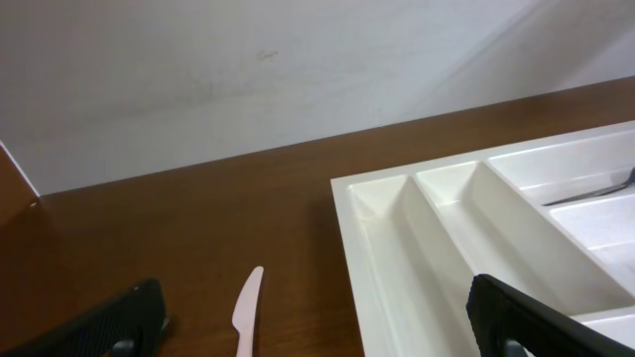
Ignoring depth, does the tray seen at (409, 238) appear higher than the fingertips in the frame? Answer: yes
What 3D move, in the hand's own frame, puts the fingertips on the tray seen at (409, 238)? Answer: 99 mm right; 139 mm down; 215 mm forward
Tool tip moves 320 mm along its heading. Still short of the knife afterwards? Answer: no
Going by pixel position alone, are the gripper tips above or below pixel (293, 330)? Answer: above
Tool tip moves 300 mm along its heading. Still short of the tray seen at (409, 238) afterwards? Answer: no
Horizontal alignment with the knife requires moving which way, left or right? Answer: left
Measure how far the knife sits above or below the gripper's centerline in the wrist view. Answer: 176 mm down
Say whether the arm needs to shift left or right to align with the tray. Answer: right
